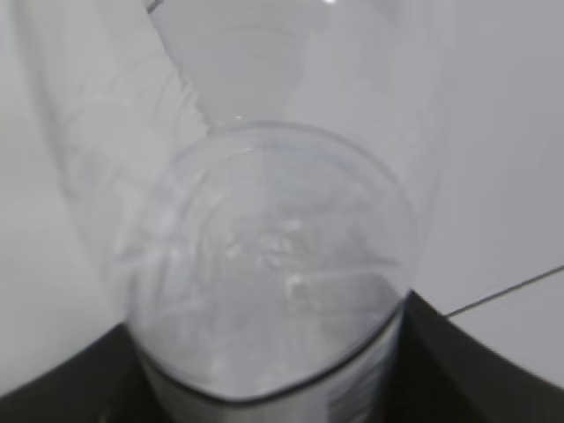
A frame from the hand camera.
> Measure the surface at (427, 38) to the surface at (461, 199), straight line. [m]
My estimate is 0.13 m.
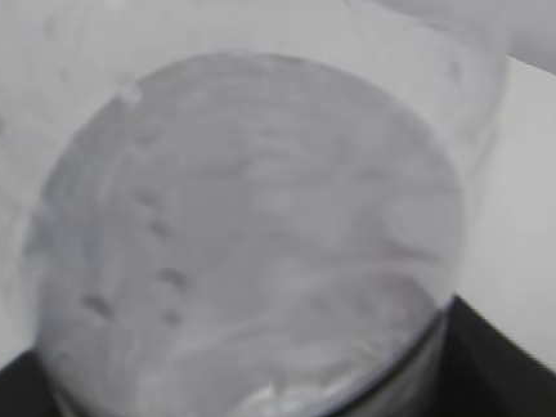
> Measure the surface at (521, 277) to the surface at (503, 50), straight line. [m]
My estimate is 0.19 m.
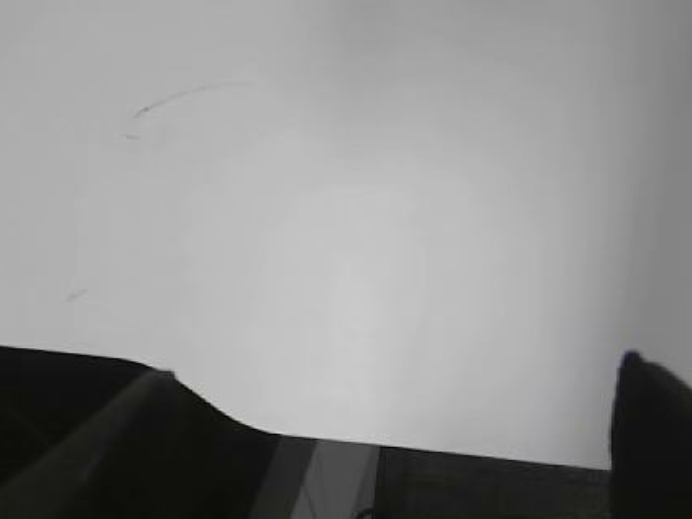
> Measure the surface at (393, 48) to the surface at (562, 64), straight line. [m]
My estimate is 0.06 m.
